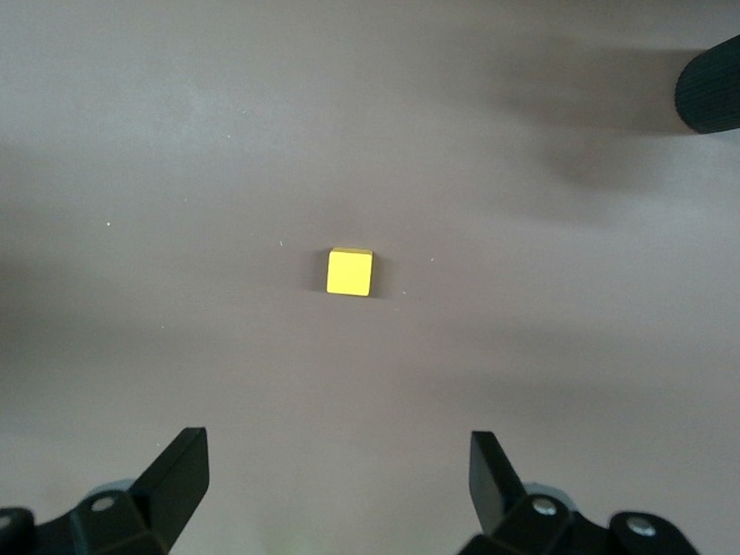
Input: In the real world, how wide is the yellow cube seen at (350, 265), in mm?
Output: 49 mm
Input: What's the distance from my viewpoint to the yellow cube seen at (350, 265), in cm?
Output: 52.7 cm
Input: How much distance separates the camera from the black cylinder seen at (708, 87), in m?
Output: 0.475 m
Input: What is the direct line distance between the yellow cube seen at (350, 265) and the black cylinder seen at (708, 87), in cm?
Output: 43.2 cm
